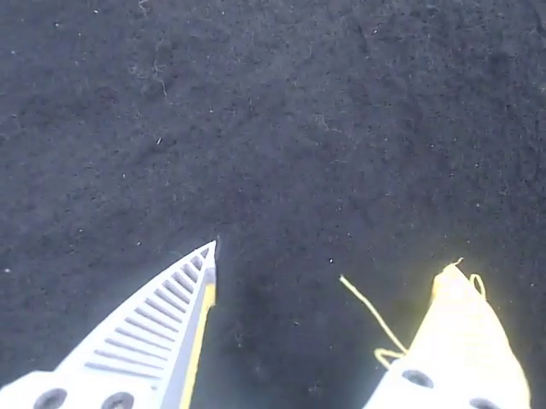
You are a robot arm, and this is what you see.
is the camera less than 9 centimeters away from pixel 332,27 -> no
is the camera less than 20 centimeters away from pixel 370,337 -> yes
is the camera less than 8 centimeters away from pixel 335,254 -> no
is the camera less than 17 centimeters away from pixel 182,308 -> yes
